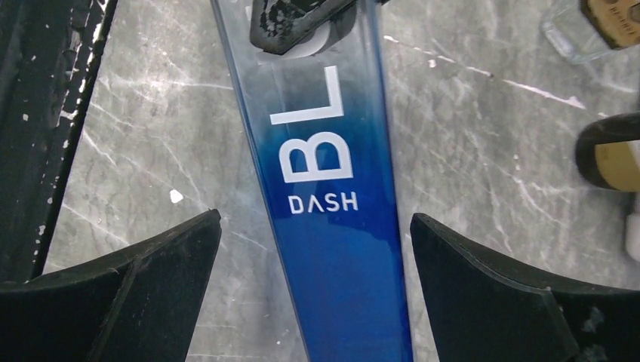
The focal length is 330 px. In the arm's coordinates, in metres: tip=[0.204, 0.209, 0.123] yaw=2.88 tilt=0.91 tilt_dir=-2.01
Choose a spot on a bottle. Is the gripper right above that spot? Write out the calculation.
Bottle: at (607, 145)
Spot straight below the gripper: (313, 220)
Gap right in the image ≈ 0.289 m
Gap up in the image ≈ 0.054 m
Image right, in the arm's axes = (cos(yaw), sin(yaw)) = (cos(2.88), sin(2.88)) = (-0.966, 0.259)
Image up, in the arm's axes = (-sin(yaw), cos(yaw)) = (-0.259, -0.966)
Move = gap right · image right + gap up · image up = 0.289 · (-0.966, 0.259) + 0.054 · (-0.259, -0.966) = (-0.293, 0.023) m
Target = tip + move = (0.204, 0.209) + (-0.293, 0.023) = (-0.089, 0.232) m
Length of the move = √((-0.293)² + 0.023²) = 0.294 m
Lined up (within 0.02 m)? 0.294 ≥ 0.02, so no
